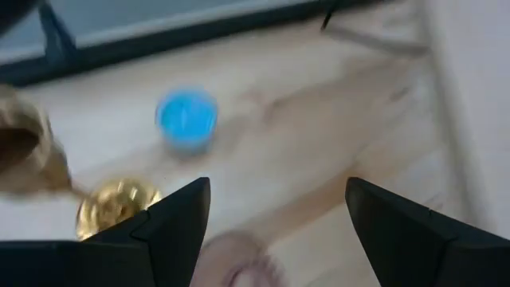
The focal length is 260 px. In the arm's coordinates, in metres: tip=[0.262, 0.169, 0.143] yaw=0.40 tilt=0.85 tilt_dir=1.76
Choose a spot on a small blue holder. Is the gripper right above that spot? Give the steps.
Small blue holder: at (186, 119)
Going straight down, the gripper lands at: (233, 237)
Error right in the picture ≈ -0.050 m
Error up in the picture ≈ 0.086 m
Picture right, in the arm's axes = (cos(yaw), sin(yaw)) = (cos(0.40), sin(0.40)) = (0.921, 0.389)
Picture up, in the arm's axes = (-sin(yaw), cos(yaw)) = (-0.389, 0.921)
Move = error right * picture right + error up * picture up = -0.050 * (0.921, 0.389) + 0.086 * (-0.389, 0.921) = (-0.080, 0.060) m
Goal = tip + move = (0.262, 0.169) + (-0.080, 0.060) = (0.182, 0.229) m
Distance to move = sqrt((-0.080)^2 + 0.060^2) = 0.100 m
Lined up (within 0.02 m)? 0.100 >= 0.02, so no
